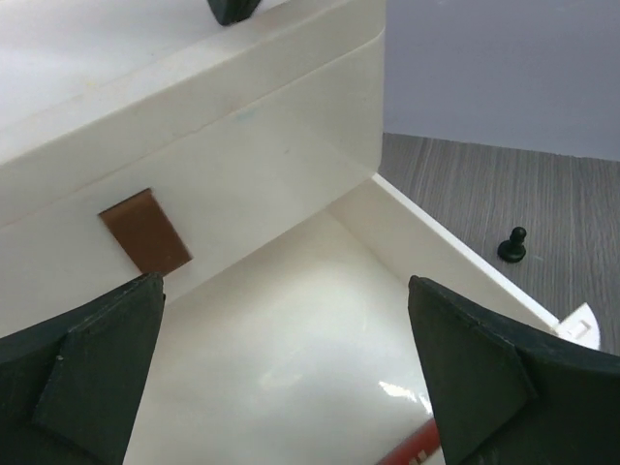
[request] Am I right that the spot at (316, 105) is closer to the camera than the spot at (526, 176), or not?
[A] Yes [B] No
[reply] A
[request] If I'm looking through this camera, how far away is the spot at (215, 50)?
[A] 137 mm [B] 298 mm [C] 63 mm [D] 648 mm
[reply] A
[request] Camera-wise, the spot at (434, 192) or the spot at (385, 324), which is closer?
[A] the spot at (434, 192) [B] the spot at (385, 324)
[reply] B
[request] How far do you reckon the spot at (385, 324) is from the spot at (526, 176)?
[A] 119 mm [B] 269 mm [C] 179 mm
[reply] B
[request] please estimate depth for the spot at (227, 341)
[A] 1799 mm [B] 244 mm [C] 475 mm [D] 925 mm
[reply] B
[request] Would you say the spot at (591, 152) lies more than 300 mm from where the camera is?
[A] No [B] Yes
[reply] B
